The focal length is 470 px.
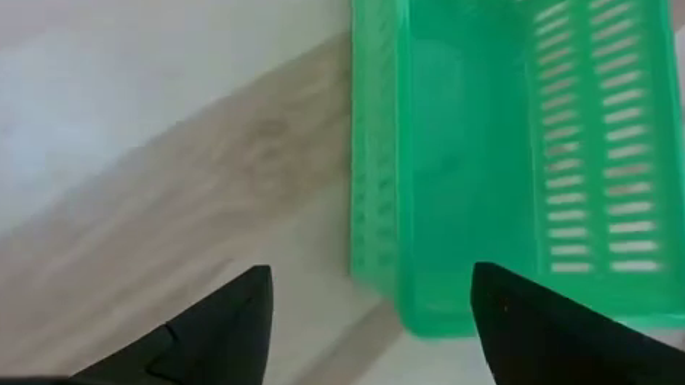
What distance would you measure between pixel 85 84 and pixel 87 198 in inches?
1.43

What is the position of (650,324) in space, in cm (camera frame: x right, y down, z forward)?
(9.6, 4.1, 14.7)

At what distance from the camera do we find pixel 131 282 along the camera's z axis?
5.62 inches

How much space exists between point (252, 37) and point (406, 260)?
10.4 cm

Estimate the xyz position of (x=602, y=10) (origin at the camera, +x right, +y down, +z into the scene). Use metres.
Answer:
(0.104, -0.073, 0.192)

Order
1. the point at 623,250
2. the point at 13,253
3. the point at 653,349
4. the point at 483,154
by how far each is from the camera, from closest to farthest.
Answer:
the point at 653,349 → the point at 13,253 → the point at 623,250 → the point at 483,154

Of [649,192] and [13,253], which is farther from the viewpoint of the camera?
[649,192]

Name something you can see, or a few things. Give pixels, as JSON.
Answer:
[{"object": "bright green mesh basket", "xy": [528, 127]}]

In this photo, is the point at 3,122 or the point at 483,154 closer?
the point at 3,122

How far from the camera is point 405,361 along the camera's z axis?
175 millimetres

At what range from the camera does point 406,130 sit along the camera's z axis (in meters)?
0.126

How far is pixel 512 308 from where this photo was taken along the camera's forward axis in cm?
8.6

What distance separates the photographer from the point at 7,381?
3.5 cm

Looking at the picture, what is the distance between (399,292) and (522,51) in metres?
0.155

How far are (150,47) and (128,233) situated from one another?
0.206ft

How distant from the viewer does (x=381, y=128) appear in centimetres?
14.1

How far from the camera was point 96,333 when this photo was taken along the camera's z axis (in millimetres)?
136

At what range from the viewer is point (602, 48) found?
192 mm
